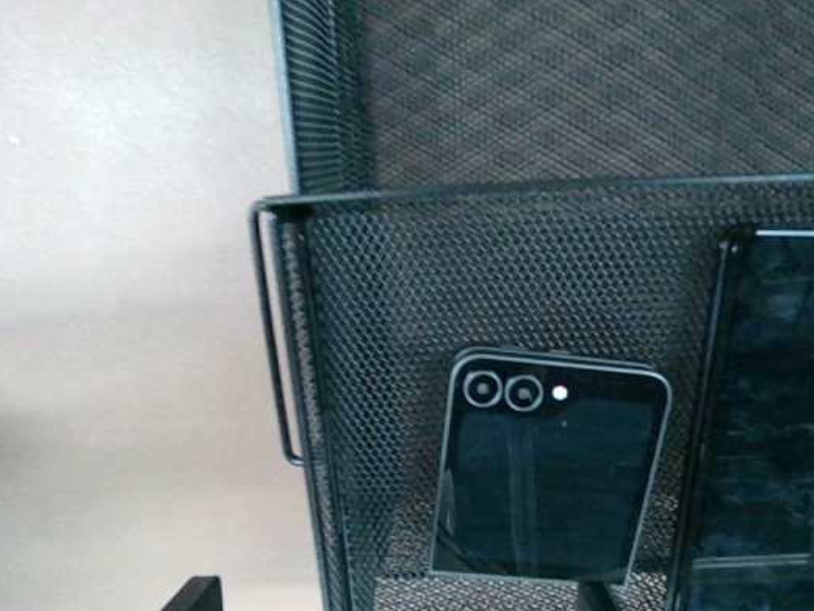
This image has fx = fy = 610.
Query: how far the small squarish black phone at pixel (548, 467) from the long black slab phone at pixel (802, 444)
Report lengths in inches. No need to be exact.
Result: Around 3 inches.
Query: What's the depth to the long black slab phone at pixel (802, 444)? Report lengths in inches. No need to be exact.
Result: Close to 8 inches.
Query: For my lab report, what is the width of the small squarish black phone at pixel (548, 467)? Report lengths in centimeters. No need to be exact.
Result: My estimate is 7 centimeters.
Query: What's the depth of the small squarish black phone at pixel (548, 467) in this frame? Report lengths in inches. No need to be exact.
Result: About 8 inches from the camera.
